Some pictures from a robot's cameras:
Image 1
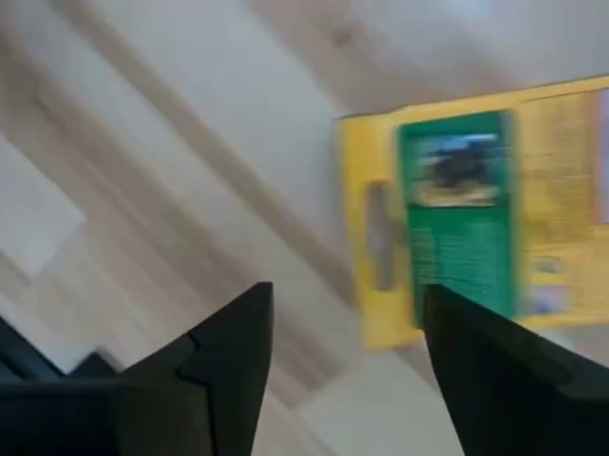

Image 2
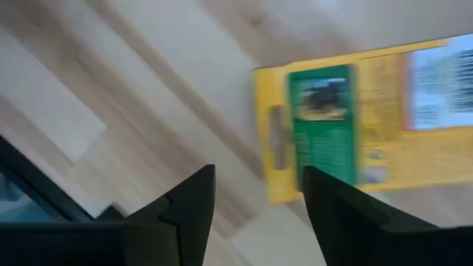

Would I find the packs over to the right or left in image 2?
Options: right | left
right
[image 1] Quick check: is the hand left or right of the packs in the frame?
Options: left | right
left
